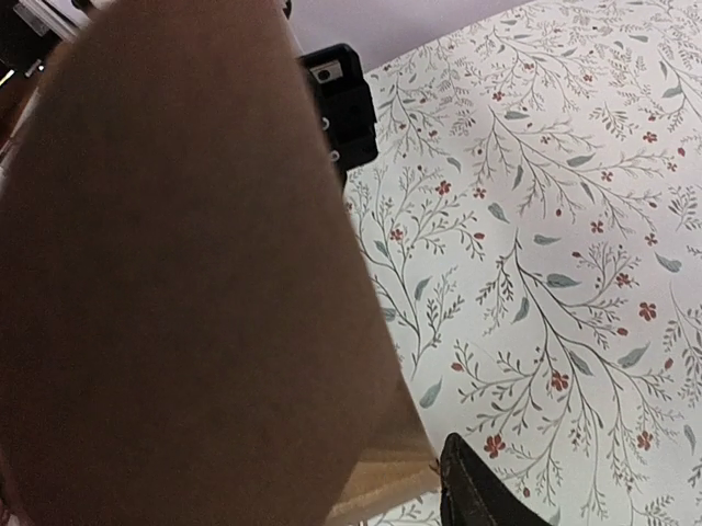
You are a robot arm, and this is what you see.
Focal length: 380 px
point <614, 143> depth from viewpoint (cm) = 32
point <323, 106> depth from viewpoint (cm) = 18
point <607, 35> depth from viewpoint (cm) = 39
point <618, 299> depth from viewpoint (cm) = 26
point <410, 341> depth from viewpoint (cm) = 35
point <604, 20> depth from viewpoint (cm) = 40
